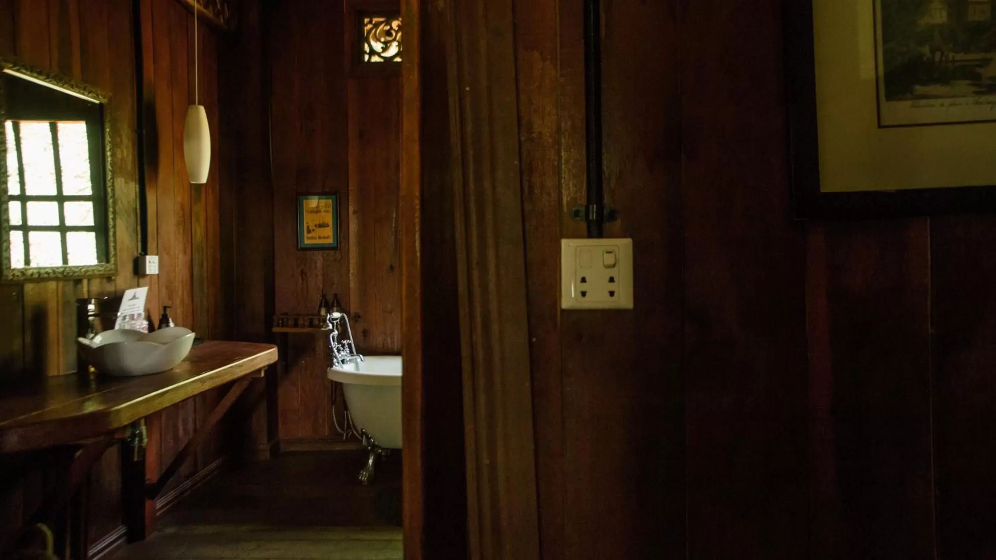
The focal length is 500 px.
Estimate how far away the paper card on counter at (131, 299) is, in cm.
195.7
